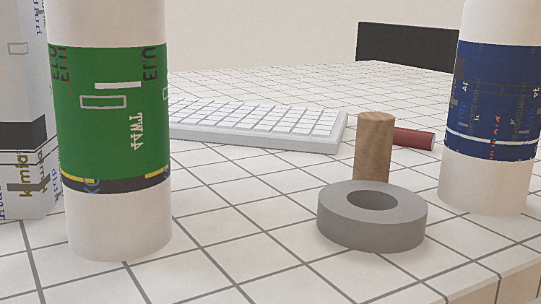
I'd like the distance from the camera to the keyboard @ (257, 125). Give it in centimetres. 48.0 cm
the depth at the cylinder @ (373, 146), in centimetres? 34.5 cm
Between the cylinder @ (373, 146) and the spot at pixel (78, 260), what's the distance, in centimetres? 20.6 cm
